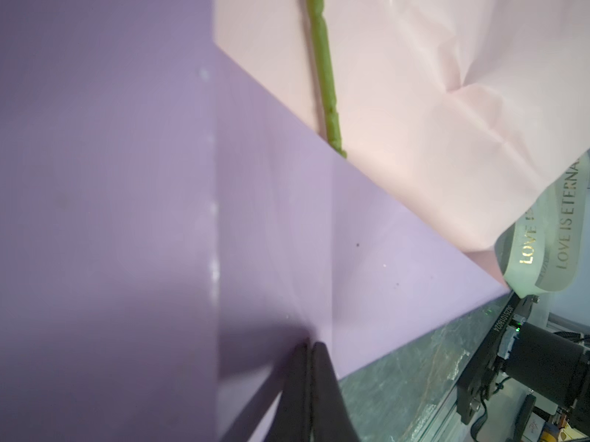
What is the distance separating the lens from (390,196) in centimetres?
9.7

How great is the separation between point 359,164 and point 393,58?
0.119 feet

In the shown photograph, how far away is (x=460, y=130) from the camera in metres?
0.11

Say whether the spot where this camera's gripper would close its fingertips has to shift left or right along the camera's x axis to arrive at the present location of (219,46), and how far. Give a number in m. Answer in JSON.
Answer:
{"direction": "left", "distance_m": 0.021}

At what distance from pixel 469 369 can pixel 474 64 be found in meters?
0.26

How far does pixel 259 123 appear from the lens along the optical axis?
65 millimetres

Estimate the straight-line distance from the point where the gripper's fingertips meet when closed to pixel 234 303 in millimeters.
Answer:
39

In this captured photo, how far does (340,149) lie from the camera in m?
0.08

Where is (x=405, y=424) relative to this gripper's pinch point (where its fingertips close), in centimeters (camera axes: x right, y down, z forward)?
(7.7, 8.9, 8.5)

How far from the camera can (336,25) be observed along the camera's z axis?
7.2 cm

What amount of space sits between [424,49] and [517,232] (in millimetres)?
208

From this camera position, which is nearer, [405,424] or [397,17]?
[397,17]

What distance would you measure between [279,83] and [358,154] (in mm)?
36

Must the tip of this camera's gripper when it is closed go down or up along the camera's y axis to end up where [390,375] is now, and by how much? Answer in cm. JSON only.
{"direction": "down", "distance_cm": 3.8}

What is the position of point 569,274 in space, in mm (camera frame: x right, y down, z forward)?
(275, 50, 236)

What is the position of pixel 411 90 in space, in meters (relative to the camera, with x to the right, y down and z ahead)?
(0.045, -0.047, 0.092)

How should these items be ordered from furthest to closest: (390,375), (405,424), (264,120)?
1. (405,424)
2. (390,375)
3. (264,120)

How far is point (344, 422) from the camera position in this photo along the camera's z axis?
0.06 meters

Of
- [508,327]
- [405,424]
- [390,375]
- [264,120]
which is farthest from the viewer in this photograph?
[508,327]

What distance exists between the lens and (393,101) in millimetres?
89

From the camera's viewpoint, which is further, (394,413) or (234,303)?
(394,413)

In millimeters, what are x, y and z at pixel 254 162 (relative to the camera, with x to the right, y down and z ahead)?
(-10, -15, 66)

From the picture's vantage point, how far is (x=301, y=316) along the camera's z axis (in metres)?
0.09

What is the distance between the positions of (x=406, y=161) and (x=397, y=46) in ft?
0.13

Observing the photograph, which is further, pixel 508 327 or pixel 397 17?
pixel 508 327

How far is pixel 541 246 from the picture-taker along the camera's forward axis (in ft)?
0.70

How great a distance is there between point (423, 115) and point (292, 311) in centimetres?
8.9
